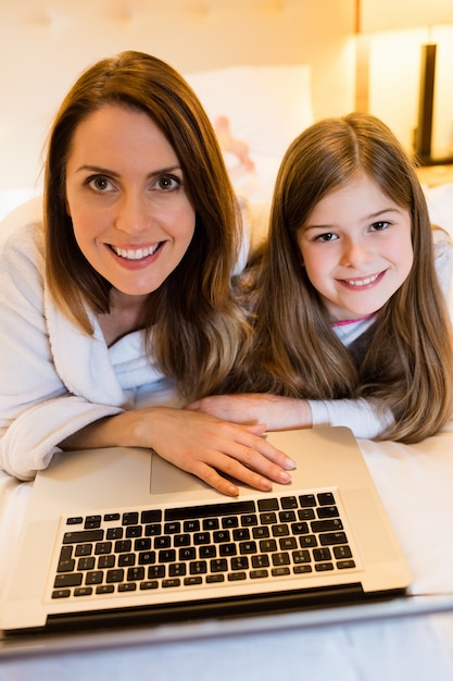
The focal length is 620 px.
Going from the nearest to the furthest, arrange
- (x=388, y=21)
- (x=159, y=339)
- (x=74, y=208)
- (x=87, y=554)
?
(x=87, y=554)
(x=74, y=208)
(x=159, y=339)
(x=388, y=21)

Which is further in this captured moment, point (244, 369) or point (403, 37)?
point (403, 37)

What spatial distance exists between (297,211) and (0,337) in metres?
0.51

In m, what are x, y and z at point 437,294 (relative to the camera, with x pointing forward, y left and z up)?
(1.07, -0.36, 0.08)

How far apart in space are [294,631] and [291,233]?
610mm

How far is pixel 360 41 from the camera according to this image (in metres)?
2.10

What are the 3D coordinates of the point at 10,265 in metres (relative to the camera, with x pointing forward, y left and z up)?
(0.97, 0.34, 0.12)

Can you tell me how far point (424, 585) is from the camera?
2.33ft

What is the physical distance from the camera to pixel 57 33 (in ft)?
6.13

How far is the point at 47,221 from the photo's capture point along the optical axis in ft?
3.09

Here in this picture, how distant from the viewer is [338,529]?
0.76 meters

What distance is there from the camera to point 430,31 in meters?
2.10

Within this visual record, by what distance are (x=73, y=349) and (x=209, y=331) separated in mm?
234

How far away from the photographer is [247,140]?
1923mm

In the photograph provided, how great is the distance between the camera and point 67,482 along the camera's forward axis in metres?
0.88

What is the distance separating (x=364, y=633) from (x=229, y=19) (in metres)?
1.83

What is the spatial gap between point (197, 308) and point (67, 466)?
35cm

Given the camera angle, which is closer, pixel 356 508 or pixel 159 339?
pixel 356 508

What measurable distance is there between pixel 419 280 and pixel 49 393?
655 mm

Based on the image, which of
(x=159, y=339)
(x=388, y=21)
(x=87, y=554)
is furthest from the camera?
(x=388, y=21)

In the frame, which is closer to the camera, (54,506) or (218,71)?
(54,506)

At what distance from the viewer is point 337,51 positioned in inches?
81.2

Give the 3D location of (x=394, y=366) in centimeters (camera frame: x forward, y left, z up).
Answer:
(110, -30, -5)
